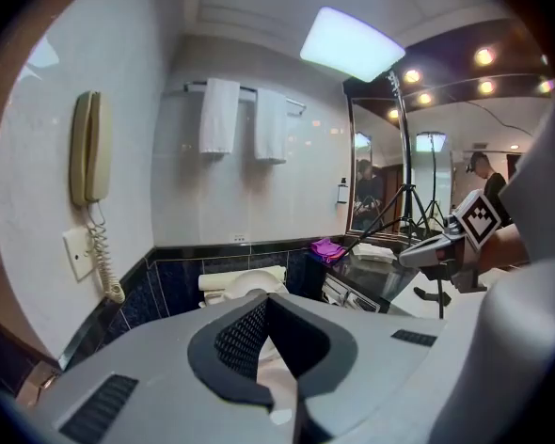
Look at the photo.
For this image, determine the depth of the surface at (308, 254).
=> Roughly 0.853 m.
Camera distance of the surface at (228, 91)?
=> Looks like 0.450 m.
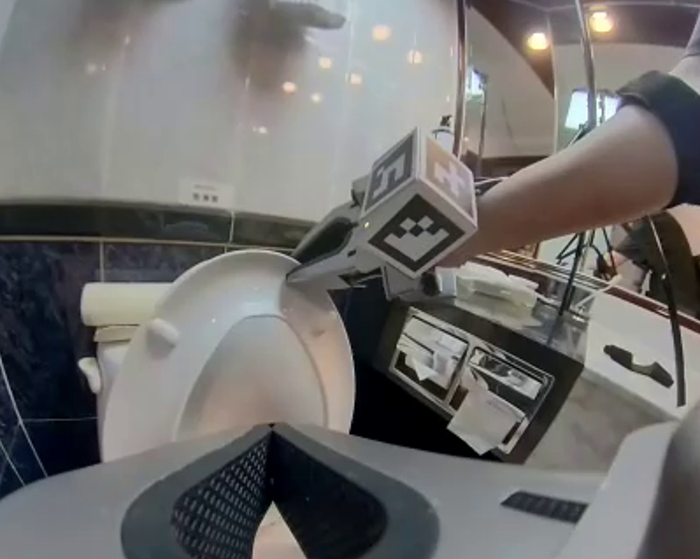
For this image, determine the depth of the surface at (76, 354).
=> Roughly 0.313 m.
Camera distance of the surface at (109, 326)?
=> Looks like 0.291 m.
